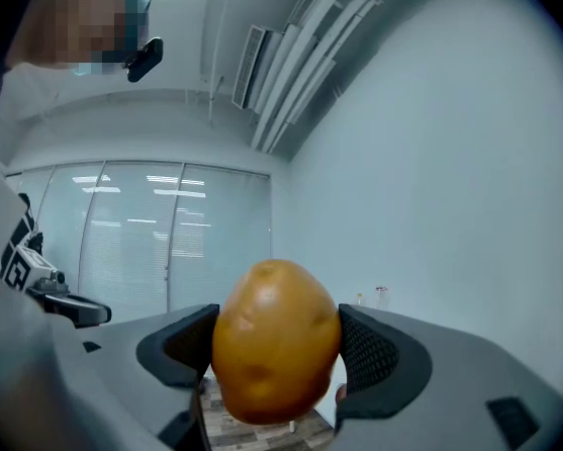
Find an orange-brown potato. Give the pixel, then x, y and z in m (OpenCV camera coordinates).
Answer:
(275, 340), at (-0.002, 0.045, 0.051)

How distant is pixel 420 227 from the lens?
1.947 feet

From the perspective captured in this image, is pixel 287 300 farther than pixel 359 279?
No

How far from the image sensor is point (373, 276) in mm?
814

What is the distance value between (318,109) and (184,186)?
1.857m

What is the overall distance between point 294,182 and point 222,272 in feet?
4.745

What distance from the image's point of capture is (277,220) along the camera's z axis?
6.298 ft

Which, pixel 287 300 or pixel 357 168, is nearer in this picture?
pixel 287 300

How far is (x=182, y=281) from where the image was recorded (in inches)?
53.07

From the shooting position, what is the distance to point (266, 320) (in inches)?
2.14

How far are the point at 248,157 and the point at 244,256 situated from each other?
1376 millimetres

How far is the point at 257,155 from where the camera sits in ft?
6.947

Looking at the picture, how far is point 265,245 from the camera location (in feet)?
5.865

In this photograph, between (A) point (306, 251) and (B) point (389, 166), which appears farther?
(A) point (306, 251)

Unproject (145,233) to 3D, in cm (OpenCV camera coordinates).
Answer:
(-147.2, 7.0, 132.4)

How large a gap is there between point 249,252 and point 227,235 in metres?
0.309

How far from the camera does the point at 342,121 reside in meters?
1.201

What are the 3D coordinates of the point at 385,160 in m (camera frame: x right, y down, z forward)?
(0.646, -0.411, 0.808)
